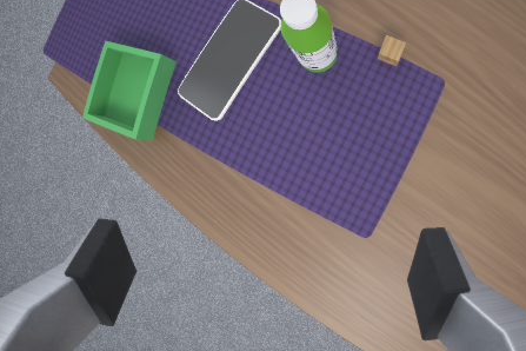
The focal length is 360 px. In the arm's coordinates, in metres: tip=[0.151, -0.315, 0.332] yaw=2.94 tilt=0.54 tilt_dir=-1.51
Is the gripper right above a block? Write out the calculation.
Block: at (391, 50)
Where the gripper would land: (337, 176)
Offset right in the picture ≈ 0.061 m
Offset up in the picture ≈ 0.140 m
Picture right, in the arm's axes = (cos(yaw), sin(yaw)) = (cos(2.94), sin(2.94)) = (-0.980, 0.200)
Picture up, in the arm's axes = (-sin(yaw), cos(yaw)) = (-0.200, -0.980)
Move = offset right * picture right + offset up * picture up = 0.061 * (-0.980, 0.200) + 0.140 * (-0.200, -0.980) = (-0.088, -0.125) m
New position = tip + move = (0.151, -0.315) + (-0.088, -0.125) = (0.063, -0.440) m
Length of the move = sqrt((-0.088)^2 + (-0.125)^2) = 0.153 m
Lined up (within 0.02 m)? 0.153 >= 0.02, so no
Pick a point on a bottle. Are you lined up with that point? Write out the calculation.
Bottle: at (309, 32)
Where the gripper would land: (337, 176)
Offset right in the picture ≈ -0.018 m
Offset up in the picture ≈ 0.131 m
Picture right, in the arm's axes = (cos(yaw), sin(yaw)) = (cos(2.94), sin(2.94)) = (-0.980, 0.200)
Picture up, in the arm's axes = (-sin(yaw), cos(yaw)) = (-0.200, -0.980)
Move = offset right * picture right + offset up * picture up = -0.018 * (-0.980, 0.200) + 0.131 * (-0.200, -0.980) = (-0.009, -0.132) m
New position = tip + move = (0.151, -0.315) + (-0.009, -0.132) = (0.142, -0.447) m
Length of the move = sqrt((-0.009)^2 + (-0.132)^2) = 0.132 m
Lined up (within 0.02 m)? 0.132 >= 0.02, so no
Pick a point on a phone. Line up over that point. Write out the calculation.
Phone: at (229, 58)
Where the gripper would land: (337, 176)
Offset right in the picture ≈ -0.132 m
Offset up in the picture ≈ 0.141 m
Picture right, in the arm's axes = (cos(yaw), sin(yaw)) = (cos(2.94), sin(2.94)) = (-0.980, 0.200)
Picture up, in the arm's axes = (-sin(yaw), cos(yaw)) = (-0.200, -0.980)
Move = offset right * picture right + offset up * picture up = -0.132 * (-0.980, 0.200) + 0.141 * (-0.200, -0.980) = (0.101, -0.165) m
New position = tip + move = (0.151, -0.315) + (0.101, -0.165) = (0.252, -0.480) m
Length of the move = sqrt(0.101^2 + (-0.165)^2) = 0.193 m
Lined up before the move (within 0.02 m)? 0.193 >= 0.02, so no
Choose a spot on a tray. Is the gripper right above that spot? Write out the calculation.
Tray: at (127, 89)
Where the gripper would land: (337, 176)
Offset right in the picture ≈ -0.286 m
Offset up in the picture ≈ 0.110 m
Picture right, in the arm's axes = (cos(yaw), sin(yaw)) = (cos(2.94), sin(2.94)) = (-0.980, 0.200)
Picture up, in the arm's axes = (-sin(yaw), cos(yaw)) = (-0.200, -0.980)
Move = offset right * picture right + offset up * picture up = -0.286 * (-0.980, 0.200) + 0.110 * (-0.200, -0.980) = (0.258, -0.165) m
New position = tip + move = (0.151, -0.315) + (0.258, -0.165) = (0.409, -0.480) m
Length of the move = sqrt(0.258^2 + (-0.165)^2) = 0.306 m
Lined up (within 0.02 m)? 0.306 >= 0.02, so no
